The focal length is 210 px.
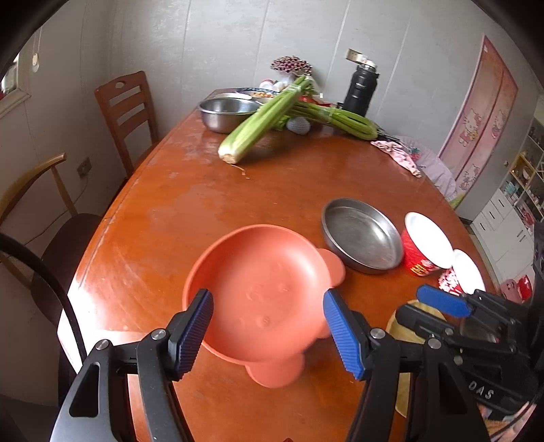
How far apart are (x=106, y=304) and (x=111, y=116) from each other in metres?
0.876

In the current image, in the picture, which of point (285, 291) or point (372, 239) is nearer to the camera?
point (285, 291)

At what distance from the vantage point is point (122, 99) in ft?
2.205

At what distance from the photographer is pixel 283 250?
0.242 metres

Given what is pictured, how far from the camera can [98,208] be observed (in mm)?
909

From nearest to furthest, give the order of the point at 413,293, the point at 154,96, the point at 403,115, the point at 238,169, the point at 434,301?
the point at 434,301 < the point at 413,293 < the point at 238,169 < the point at 154,96 < the point at 403,115

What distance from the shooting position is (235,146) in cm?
33.8

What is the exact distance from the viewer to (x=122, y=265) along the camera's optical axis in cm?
20.3

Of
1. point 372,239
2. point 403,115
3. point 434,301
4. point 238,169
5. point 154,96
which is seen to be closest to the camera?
point 434,301

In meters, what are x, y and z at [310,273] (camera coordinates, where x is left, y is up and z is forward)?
(-0.045, -0.039, 0.223)

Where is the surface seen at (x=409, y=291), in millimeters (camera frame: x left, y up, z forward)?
(-203, -77, 247)

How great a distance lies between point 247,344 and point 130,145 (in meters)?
1.343

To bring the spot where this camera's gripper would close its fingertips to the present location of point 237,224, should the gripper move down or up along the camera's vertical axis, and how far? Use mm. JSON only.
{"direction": "up", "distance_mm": 52}

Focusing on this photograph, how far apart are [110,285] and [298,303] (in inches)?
8.43

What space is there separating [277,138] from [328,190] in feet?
0.700

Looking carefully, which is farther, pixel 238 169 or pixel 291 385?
pixel 238 169

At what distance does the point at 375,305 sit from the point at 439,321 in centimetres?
13.0

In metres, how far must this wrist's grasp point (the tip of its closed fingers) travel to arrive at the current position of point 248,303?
0.081

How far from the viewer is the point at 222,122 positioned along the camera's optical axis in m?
0.413

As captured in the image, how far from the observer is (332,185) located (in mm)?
377

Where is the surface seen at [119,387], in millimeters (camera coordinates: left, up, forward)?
(60, -60, 51)

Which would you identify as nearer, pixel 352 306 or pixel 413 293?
pixel 352 306

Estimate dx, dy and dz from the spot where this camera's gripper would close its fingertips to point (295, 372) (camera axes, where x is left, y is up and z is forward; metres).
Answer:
(-0.021, -0.075, 0.013)

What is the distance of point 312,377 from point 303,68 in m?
1.086

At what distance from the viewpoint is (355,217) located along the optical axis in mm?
324

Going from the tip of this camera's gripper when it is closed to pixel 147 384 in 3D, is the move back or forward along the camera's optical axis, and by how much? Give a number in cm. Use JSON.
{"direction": "back", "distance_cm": 8.5}

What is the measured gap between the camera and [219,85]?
34.43 inches
